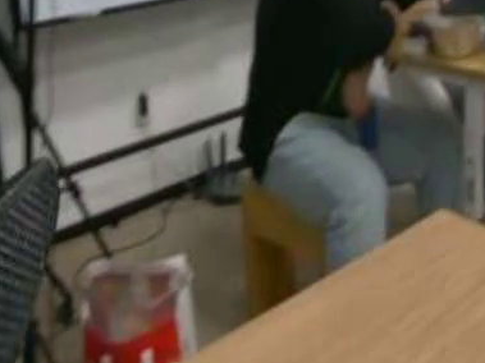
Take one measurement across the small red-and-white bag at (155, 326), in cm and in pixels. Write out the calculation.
True size ≈ 29.9 cm
Edges: (85, 332), (194, 324)
Apparent size = √((194 − 85)² + (332 − 324)²) = 109 px
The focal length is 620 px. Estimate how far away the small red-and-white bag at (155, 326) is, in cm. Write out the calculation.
Depth = focal length × true size / apparent size = 620 × 29.9 / 109 = 170.1 cm
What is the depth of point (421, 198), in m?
1.87
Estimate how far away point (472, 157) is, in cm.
151.8
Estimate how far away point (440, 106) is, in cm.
186.9
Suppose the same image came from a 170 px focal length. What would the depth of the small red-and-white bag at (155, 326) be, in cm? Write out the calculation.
Depth = focal length × true size / apparent size = 170 × 29.9 / 109 = 46.6 cm
